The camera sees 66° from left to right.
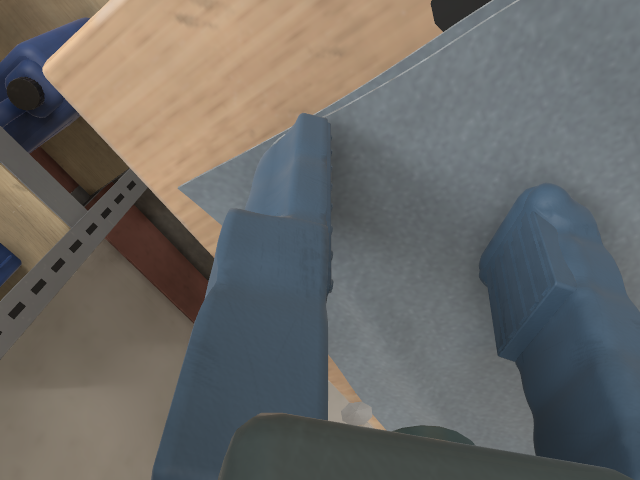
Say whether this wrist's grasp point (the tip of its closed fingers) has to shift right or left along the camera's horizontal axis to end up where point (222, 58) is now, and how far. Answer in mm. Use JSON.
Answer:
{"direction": "left", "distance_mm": 28}

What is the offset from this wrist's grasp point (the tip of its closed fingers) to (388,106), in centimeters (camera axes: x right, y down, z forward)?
(2.0, -1.7, -0.7)

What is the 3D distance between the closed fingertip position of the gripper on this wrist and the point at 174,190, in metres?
0.057

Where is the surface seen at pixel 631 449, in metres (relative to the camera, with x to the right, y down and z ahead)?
(0.051, 0.034, 0.081)

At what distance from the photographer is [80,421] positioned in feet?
3.116

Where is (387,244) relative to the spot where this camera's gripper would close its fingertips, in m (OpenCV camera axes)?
(0.024, 0.023, 0.023)

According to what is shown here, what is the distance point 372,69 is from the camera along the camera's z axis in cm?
14.0

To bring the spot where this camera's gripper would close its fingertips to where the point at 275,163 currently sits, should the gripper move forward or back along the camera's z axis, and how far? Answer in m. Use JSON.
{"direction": "back", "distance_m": 0.023}

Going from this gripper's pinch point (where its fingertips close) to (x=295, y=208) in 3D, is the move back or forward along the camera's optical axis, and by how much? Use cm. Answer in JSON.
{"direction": "back", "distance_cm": 4.8}

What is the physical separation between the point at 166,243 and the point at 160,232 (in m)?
0.034

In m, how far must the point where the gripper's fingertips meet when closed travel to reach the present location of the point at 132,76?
0.064

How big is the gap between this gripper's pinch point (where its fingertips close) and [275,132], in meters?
0.019

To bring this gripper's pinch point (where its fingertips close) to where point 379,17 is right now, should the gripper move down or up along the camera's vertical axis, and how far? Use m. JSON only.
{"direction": "up", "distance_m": 0.038}

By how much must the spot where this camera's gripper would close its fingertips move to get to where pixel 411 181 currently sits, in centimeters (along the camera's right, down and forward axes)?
(2.9, 0.3, 0.7)

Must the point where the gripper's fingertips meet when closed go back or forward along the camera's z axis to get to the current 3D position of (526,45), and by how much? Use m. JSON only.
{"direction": "back", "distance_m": 0.022}

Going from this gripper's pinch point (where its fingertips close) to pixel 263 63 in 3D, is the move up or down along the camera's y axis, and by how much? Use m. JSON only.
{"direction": "up", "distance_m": 0.029}

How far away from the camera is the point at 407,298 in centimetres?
18.5

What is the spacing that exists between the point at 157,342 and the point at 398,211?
1129mm

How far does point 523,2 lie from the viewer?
0.120m
